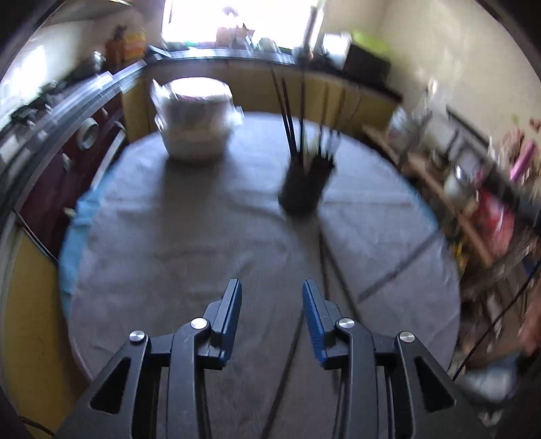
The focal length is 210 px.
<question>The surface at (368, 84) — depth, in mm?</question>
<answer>I'd say 1053 mm.</answer>
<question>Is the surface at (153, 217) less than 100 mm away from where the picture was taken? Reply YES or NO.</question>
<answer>NO</answer>
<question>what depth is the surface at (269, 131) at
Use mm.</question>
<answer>It's about 559 mm away.</answer>
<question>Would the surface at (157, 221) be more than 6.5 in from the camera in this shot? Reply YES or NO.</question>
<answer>YES</answer>
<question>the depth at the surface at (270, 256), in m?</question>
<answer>I'd estimate 0.306 m.</answer>
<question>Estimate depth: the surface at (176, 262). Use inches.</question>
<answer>That's 10.6 in.</answer>
